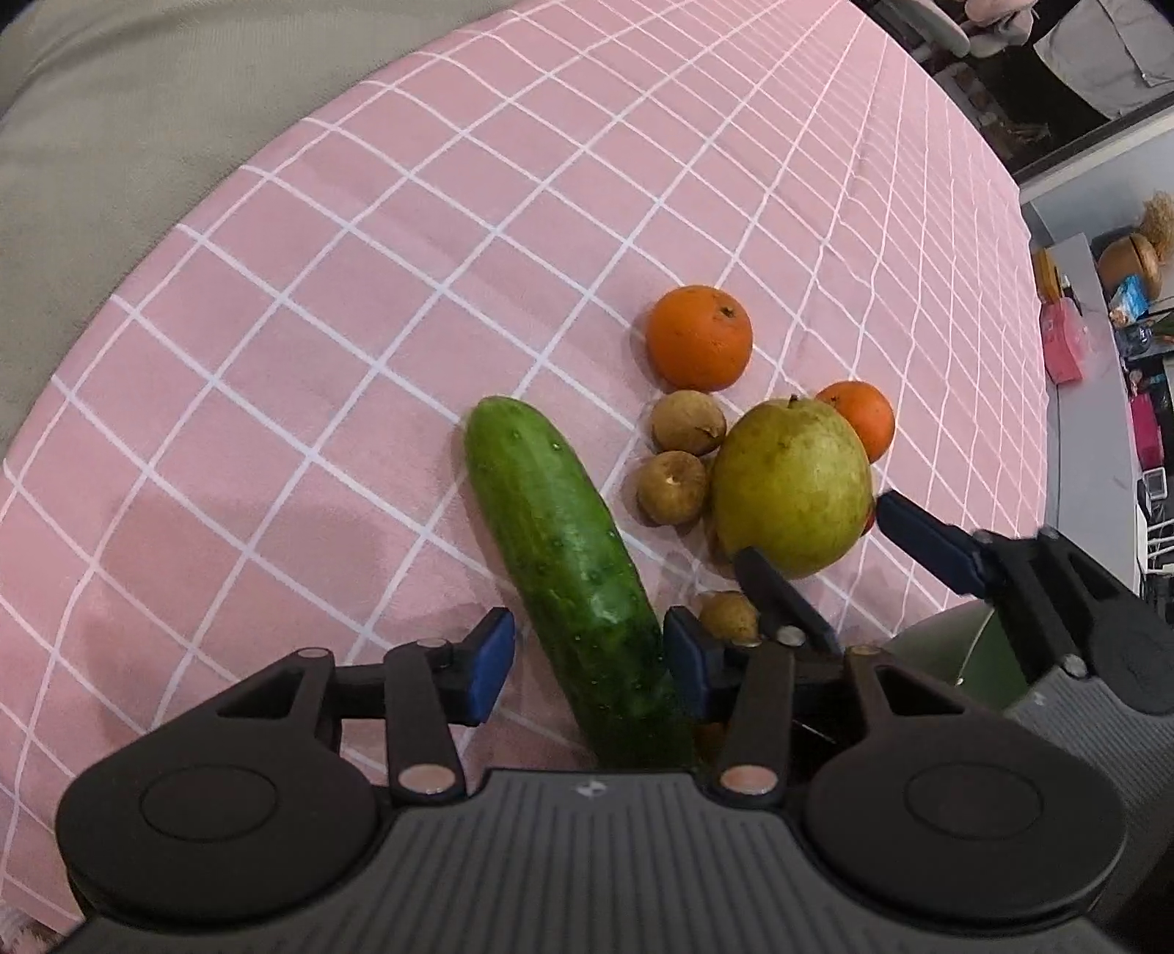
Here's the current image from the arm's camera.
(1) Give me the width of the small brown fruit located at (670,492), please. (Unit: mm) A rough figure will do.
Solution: 27
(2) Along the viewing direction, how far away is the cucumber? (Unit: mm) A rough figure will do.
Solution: 164
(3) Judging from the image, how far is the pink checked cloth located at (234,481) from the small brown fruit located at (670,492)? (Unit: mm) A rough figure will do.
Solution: 158
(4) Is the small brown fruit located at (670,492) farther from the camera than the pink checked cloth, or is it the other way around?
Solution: small brown fruit
